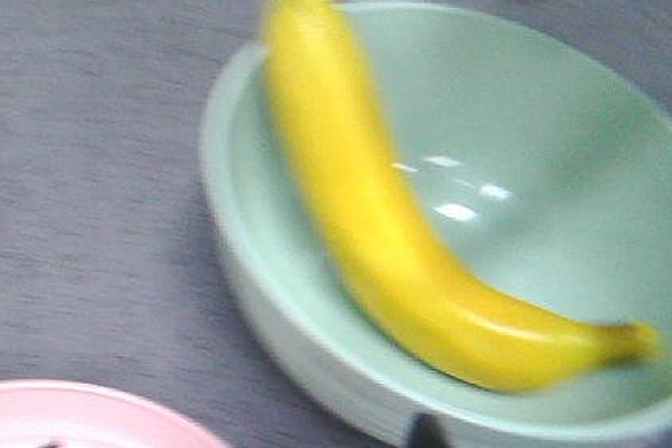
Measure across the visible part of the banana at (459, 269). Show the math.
True size ≈ 16.5 cm
Edge pixels: (263, 66), (566, 380)
Apparent size = √((566 − 263)² + (380 − 66)²) = 436 px
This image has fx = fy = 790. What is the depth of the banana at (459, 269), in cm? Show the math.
Depth = focal length × true size ÷ apparent size = 790 × 16.5 ÷ 436 = 29.9 cm
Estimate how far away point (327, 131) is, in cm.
29.0
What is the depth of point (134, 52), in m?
0.425
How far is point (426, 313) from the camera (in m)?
0.305
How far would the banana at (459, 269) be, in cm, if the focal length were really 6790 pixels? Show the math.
Depth = focal length × true size ÷ apparent size = 6790 × 16.5 ÷ 436 = 257.0 cm
